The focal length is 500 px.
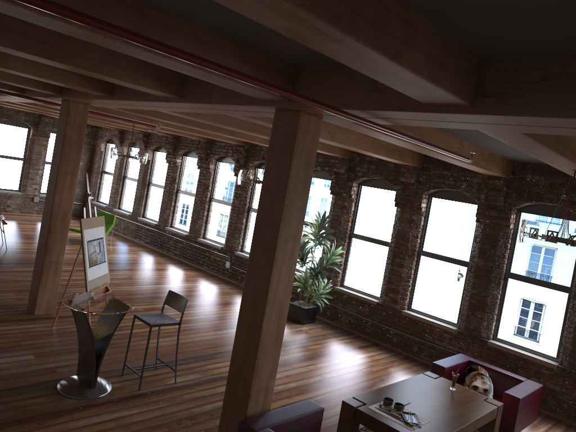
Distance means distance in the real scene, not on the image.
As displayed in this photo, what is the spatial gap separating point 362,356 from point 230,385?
13.5ft

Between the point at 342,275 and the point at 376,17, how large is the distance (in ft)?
25.7

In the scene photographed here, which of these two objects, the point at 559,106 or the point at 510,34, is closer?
the point at 510,34

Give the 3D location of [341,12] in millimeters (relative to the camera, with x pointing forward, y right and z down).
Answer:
(1922, 205, -698)

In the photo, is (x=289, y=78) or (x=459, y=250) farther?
(x=459, y=250)

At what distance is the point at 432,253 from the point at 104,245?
5.21 metres

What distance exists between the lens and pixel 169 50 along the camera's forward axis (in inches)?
93.7

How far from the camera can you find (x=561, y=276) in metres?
7.05

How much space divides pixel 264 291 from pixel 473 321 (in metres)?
4.84

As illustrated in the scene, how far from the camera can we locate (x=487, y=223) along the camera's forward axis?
7633mm

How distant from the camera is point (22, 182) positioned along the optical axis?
1542 centimetres

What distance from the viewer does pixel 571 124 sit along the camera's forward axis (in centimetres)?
267

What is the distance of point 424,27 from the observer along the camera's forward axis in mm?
2371

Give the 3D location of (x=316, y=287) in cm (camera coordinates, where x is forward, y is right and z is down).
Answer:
(936, 54, 177)

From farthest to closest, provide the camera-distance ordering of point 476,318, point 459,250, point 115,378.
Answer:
point 459,250, point 476,318, point 115,378

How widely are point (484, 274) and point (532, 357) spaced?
130 cm

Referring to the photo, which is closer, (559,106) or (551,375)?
(559,106)

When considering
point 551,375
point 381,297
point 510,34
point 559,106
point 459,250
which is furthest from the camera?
point 381,297

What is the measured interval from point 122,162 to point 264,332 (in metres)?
12.7

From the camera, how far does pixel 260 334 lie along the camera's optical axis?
402cm

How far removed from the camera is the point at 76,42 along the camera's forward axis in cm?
407

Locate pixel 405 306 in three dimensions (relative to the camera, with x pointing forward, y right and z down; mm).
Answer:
(8497, 2010, 1942)

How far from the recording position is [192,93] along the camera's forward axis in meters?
4.78
